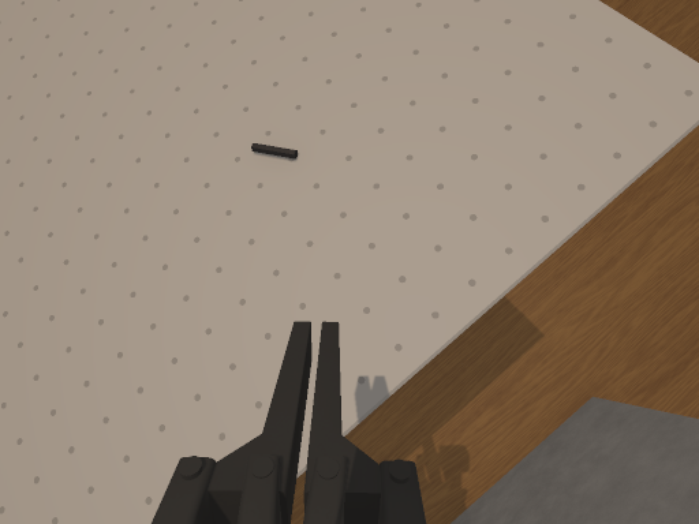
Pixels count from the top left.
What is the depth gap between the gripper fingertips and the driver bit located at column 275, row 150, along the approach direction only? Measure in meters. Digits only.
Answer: 0.177
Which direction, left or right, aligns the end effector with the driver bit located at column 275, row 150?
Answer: left
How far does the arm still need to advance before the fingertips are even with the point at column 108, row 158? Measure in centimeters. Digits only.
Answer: 20.7
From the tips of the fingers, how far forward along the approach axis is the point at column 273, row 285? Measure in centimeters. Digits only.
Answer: 11.6
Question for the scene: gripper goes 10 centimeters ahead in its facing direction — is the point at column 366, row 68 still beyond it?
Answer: Yes.
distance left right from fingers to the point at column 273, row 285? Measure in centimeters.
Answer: 4.0 left
